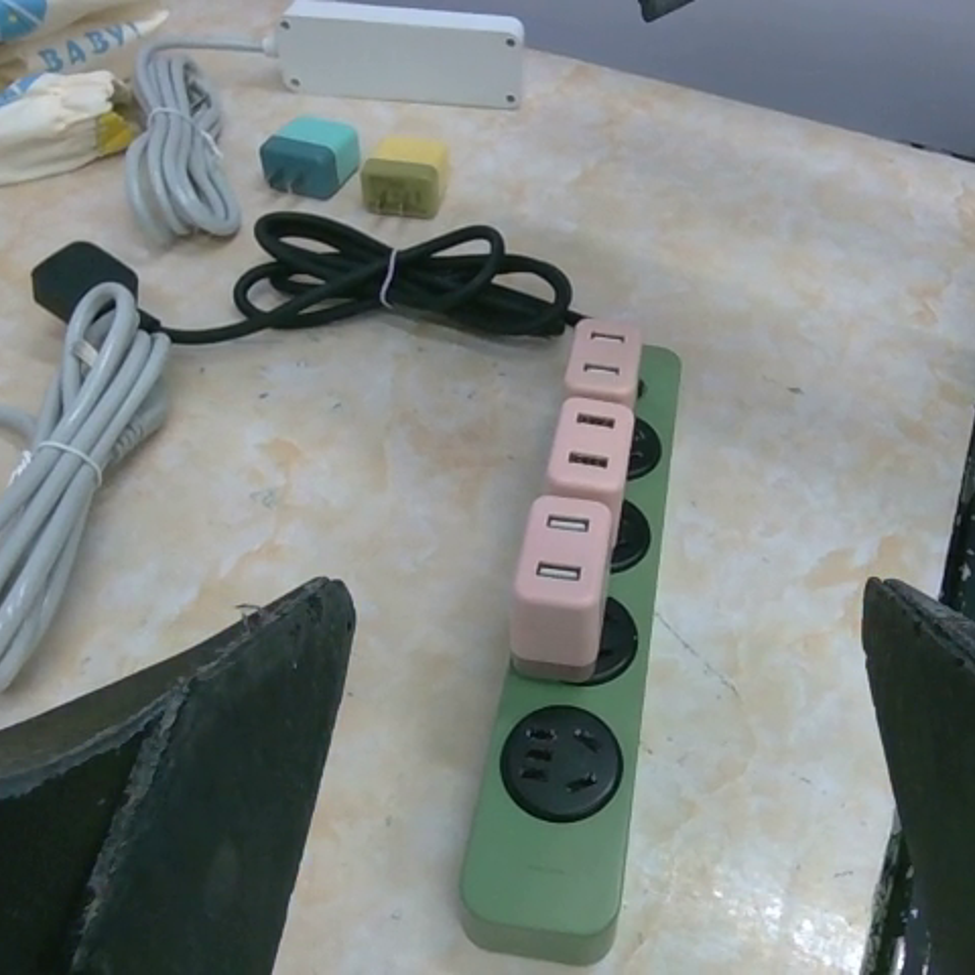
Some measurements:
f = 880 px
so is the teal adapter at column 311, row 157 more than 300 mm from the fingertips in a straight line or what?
yes
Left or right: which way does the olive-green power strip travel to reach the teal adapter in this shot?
left
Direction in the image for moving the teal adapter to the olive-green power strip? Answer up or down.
down
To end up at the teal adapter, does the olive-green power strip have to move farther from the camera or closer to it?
farther
